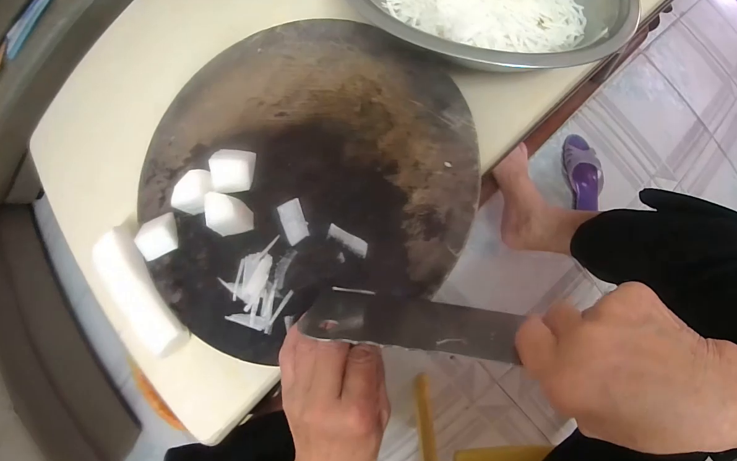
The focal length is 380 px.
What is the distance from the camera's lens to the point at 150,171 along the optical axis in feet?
1.08

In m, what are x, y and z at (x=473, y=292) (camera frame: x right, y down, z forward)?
(0.213, 0.122, 0.744)

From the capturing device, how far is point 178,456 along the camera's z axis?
1.096 feet

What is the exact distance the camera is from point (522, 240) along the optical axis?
1.956 ft

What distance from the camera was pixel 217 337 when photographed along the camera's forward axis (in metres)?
0.29

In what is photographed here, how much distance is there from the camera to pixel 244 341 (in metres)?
0.28

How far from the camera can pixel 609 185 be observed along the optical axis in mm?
732

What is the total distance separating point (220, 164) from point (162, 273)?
0.369 ft

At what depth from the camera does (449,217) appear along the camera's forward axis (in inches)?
10.90

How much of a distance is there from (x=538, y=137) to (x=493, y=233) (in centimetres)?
22.4

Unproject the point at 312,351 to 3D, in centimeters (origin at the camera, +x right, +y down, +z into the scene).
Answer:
(-3.6, 7.6, 23.2)

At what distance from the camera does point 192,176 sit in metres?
0.28

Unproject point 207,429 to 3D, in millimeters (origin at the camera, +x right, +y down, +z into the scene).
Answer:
(-165, 190, 317)

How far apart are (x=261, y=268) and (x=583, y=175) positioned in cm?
73.8

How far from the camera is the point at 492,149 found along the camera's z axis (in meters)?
0.32

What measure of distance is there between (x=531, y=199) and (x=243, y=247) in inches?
17.55
